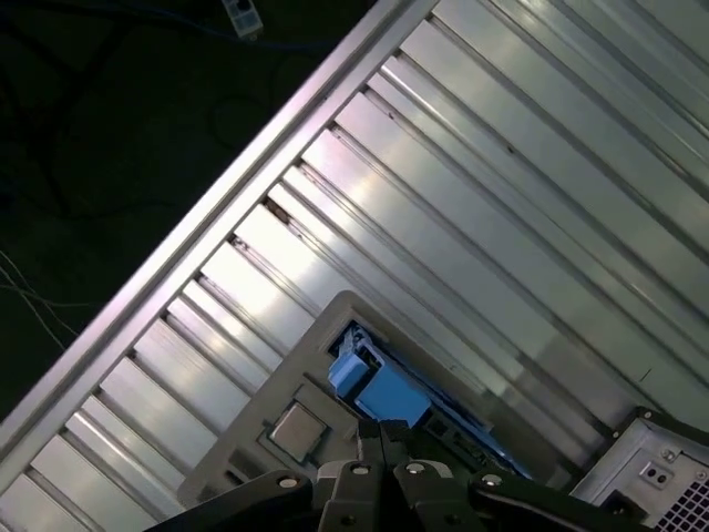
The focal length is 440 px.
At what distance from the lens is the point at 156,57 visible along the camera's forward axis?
116.9 cm

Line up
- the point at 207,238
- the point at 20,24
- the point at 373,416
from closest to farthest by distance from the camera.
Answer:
the point at 373,416 < the point at 207,238 < the point at 20,24

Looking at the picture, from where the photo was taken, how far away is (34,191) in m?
1.161

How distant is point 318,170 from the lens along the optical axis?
13.87 inches

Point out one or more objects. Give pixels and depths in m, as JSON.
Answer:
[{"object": "small grey chip", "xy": [295, 427], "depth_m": 0.326}]

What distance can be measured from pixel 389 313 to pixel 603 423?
193 millimetres

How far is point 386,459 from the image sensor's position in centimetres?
13.0

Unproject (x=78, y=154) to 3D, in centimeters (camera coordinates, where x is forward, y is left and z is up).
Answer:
(116.2, 73.1, 31.1)

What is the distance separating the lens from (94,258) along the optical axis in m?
1.163

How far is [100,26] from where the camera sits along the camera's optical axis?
1.158 m

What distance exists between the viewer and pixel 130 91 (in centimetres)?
116.6

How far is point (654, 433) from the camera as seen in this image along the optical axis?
0.328 m

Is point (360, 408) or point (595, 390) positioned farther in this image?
point (595, 390)

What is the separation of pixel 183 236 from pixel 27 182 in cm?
111.5

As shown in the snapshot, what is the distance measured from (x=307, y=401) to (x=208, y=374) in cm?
8.3

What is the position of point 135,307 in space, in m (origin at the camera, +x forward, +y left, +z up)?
(0.350, 0.173, -0.029)

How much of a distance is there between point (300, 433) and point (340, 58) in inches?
11.57

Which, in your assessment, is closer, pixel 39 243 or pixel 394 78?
pixel 394 78
